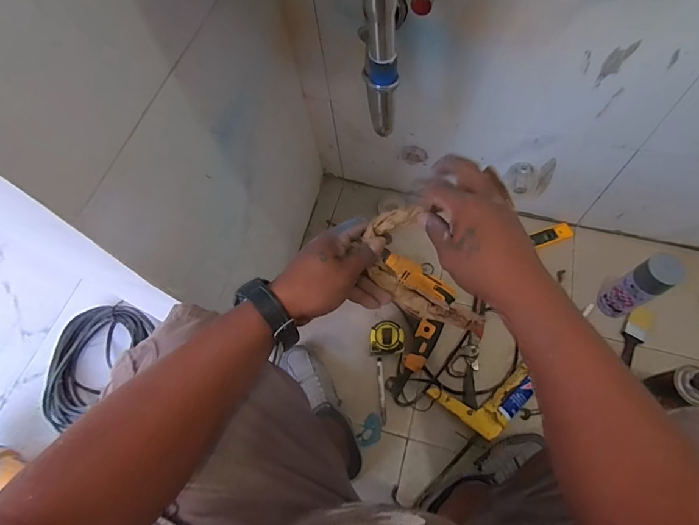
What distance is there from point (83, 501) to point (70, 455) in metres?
0.032

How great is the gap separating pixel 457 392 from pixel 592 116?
577mm

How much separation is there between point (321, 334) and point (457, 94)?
22.05 inches

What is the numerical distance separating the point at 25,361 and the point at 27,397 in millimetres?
78

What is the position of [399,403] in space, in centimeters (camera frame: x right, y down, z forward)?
(10.4, 28.0, 81.5)

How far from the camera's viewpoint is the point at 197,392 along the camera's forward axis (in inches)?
13.45

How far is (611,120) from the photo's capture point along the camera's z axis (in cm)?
65.8

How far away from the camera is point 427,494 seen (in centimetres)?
73.3

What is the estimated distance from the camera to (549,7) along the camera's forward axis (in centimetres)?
53.5

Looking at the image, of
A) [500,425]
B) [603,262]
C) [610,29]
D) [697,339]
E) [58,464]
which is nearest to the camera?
[58,464]

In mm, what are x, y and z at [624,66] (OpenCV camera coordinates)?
(420, -299, 570)

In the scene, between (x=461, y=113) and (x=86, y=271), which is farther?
(x=86, y=271)

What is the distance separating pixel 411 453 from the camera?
0.784 meters

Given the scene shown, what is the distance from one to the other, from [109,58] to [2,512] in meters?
0.344

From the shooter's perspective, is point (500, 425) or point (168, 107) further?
point (500, 425)

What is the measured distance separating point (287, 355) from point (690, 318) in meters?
0.881

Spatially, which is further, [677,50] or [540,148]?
[540,148]

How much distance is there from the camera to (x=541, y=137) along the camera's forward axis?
739 millimetres

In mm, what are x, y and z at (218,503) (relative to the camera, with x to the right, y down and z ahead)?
(-122, 228, 407)

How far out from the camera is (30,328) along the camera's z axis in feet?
3.114

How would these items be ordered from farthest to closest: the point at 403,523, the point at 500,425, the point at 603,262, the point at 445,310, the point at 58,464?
the point at 603,262, the point at 500,425, the point at 445,310, the point at 403,523, the point at 58,464

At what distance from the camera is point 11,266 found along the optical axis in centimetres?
98.5

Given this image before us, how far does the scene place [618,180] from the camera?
2.535ft
